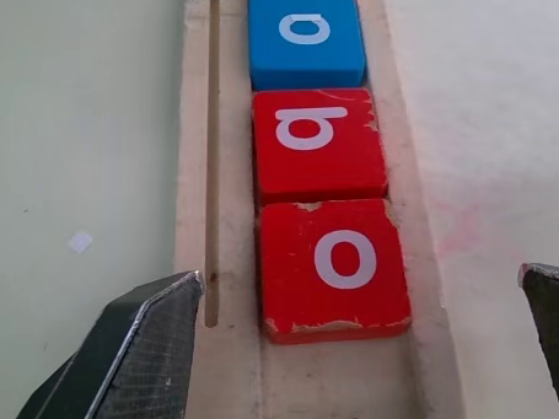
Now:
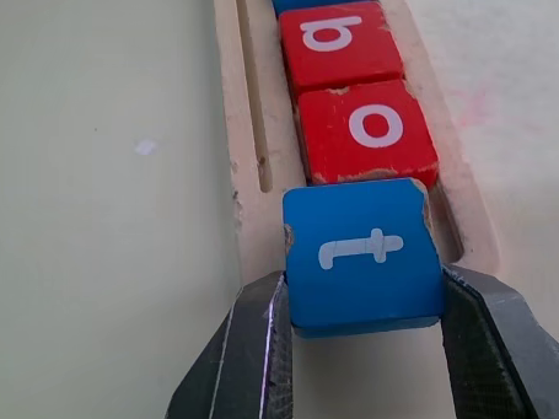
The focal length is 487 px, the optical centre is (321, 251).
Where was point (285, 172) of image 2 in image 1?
[235, 302]
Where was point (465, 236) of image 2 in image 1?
[430, 406]
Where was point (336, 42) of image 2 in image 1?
[313, 139]
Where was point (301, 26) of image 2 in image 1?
[277, 113]
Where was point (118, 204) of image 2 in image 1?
[39, 314]
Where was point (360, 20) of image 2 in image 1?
[345, 112]
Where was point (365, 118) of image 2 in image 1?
[334, 247]
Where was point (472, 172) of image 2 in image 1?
[449, 317]
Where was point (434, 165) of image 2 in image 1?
[406, 320]
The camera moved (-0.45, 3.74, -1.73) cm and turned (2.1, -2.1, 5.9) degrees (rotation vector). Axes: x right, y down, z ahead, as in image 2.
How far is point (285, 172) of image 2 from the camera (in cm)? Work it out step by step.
Same point in image 1: (235, 302)
Lens distortion: small
Without the rotation = (235, 302) rotated by (-2.1, 2.1, -5.9) degrees = (259, 327)
Shift in y = 327 - 172 = 155 px
Pixels from centre = 327 - 251 = 76 px
Depth = (focal length * move down - pixels from centre * move ahead) / shift = (487 * 3.74 - 76 * (-1.73)) / 155 = (1821.38 - (-131.48)) / 155 = 1952.86 / 155 = 12.6 cm
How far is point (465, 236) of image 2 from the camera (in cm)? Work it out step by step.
Same point in image 1: (430, 406)
Lens distortion: small
Without the rotation = (430, 406) rotated by (-2.1, 2.1, -5.9) degrees = (467, 414)
Shift in y = 414 - 236 = 178 px
Pixels from centre = 414 - 251 = 163 px
Depth = (focal length * move down - pixels from centre * move ahead) / shift = (487 * 3.74 - 163 * (-1.73)) / 178 = (1821.38 - (-281.99)) / 178 = 2103.37 / 178 = 11.8 cm
